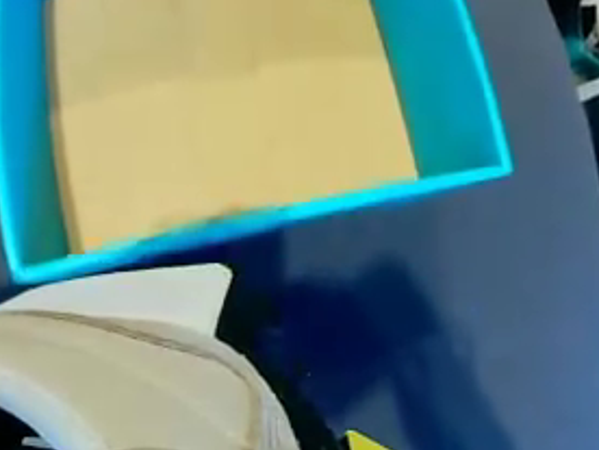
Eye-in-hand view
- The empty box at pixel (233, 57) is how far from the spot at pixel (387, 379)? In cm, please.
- The distance is about 36.1 cm.
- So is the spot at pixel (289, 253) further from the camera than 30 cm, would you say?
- yep
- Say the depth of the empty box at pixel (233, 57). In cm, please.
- I'd estimate 43.1 cm.
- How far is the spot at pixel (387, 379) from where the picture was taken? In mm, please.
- I'd say 446 mm.
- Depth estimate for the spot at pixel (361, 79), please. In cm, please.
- Depth: 46.4 cm.
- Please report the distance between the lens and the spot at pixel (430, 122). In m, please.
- 0.431 m.
